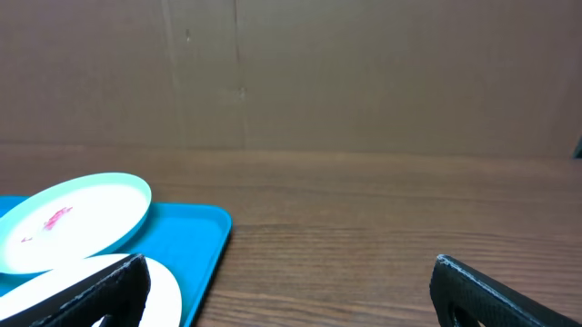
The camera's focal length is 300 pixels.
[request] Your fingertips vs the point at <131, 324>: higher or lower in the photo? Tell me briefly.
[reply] The fingertips are higher in the photo.
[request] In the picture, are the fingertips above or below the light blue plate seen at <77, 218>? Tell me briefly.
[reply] The fingertips appear below the light blue plate seen at <77, 218> in the picture.
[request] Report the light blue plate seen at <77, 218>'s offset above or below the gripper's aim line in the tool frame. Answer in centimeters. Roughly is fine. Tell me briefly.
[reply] Shift 17 centimeters down.
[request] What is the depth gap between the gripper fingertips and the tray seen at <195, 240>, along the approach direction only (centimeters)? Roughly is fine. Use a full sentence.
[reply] The forward offset of the tray seen at <195, 240> from the gripper's fingertips along the tool axis is 23 centimeters.
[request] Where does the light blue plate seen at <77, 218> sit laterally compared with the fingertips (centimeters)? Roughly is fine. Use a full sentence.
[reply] Seen from the wrist camera, the light blue plate seen at <77, 218> is offset from the fingertips by 29 centimeters to the left.
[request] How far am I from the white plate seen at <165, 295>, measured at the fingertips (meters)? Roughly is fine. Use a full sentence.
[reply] The separation between the fingertips and the white plate seen at <165, 295> measures 0.24 meters.
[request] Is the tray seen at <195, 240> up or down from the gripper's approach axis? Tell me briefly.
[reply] Go down.
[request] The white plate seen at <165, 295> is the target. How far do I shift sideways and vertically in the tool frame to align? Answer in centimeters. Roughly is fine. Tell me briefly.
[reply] It's 12 centimeters to the left and 16 centimeters down.
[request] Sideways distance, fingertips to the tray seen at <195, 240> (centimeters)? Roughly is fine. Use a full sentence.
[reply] I need to move sideways to line up with the tray seen at <195, 240>, and the move is 12 centimeters to the left.
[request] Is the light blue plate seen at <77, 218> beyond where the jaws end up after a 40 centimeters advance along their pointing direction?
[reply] No
